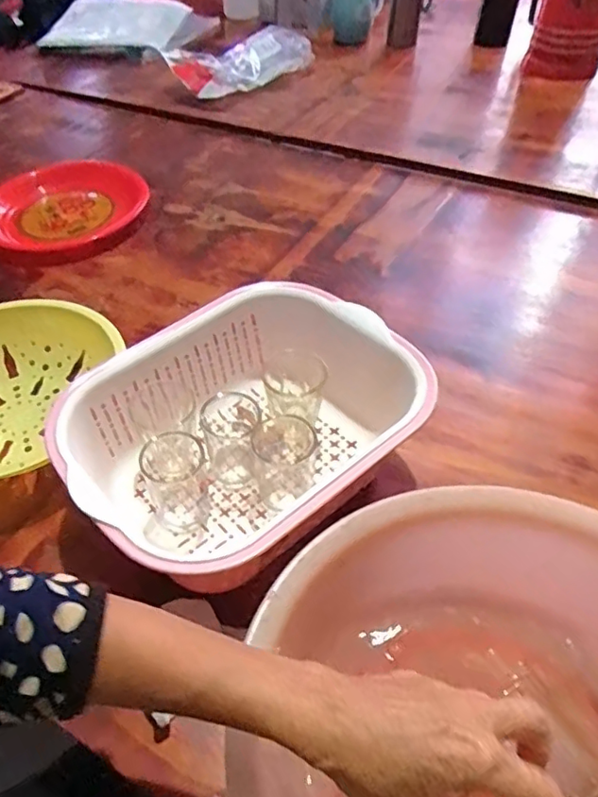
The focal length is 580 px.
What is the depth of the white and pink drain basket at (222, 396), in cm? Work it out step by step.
Opposite edges: (106, 539), (380, 316)
Physical size ≈ 32.4 cm
Size in pixels = √((380 − 106)² + (539 − 316)²) = 353 px
Depth = focal length × physical size ÷ size in pixels = 580 × 32.4 ÷ 353 = 53.2 cm
